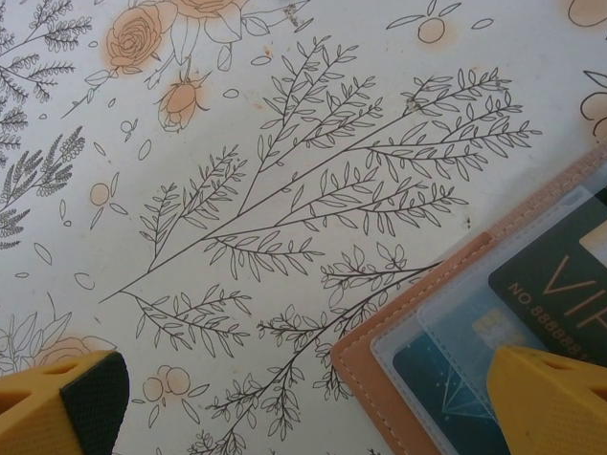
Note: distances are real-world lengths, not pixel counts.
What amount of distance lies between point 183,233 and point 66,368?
0.061m

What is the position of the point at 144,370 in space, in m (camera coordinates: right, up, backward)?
(-0.056, -0.051, -0.132)

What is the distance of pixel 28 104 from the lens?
0.535ft

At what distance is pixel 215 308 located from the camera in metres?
0.127

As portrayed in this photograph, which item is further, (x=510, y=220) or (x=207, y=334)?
(x=207, y=334)

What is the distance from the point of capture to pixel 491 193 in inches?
4.24

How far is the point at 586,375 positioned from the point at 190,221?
0.117 meters

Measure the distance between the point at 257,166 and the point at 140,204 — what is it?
0.048 meters

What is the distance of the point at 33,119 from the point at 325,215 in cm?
13.8

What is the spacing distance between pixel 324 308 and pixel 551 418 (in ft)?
0.204

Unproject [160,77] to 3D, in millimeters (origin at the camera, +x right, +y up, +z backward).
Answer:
(-56, 58, -145)

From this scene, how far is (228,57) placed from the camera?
0.137 meters

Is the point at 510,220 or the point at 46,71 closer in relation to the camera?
the point at 510,220

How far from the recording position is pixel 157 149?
14.1cm

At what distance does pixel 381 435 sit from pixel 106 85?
0.163 m

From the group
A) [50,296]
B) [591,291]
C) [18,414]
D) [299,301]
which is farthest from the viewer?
[50,296]

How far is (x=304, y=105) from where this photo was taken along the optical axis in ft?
0.416

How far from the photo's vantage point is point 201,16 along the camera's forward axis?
0.143 m

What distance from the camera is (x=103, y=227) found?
0.472 feet

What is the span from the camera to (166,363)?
130 millimetres

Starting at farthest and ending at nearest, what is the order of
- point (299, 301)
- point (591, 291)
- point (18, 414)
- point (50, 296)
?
1. point (50, 296)
2. point (299, 301)
3. point (591, 291)
4. point (18, 414)

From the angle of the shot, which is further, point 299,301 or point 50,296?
point 50,296

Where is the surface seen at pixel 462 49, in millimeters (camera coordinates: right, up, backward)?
(49, 55, -115)
